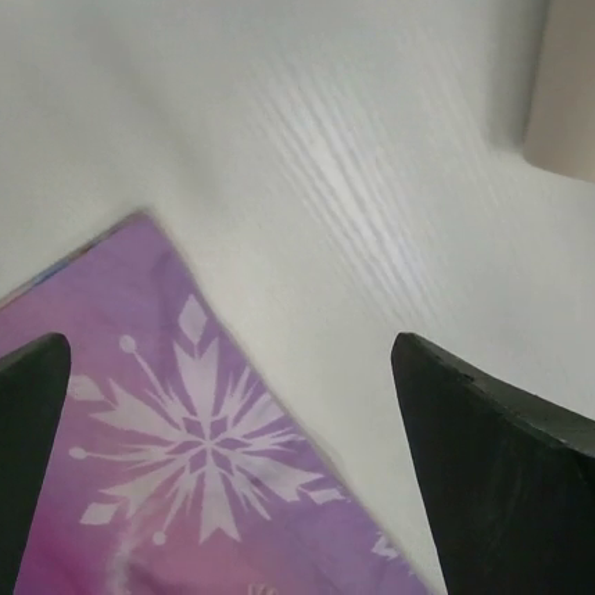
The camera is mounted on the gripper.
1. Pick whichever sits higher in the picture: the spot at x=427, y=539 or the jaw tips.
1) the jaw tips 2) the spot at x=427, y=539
1
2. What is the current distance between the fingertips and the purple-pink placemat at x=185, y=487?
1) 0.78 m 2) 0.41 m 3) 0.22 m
3
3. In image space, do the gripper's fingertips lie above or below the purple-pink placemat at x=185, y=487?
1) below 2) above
2
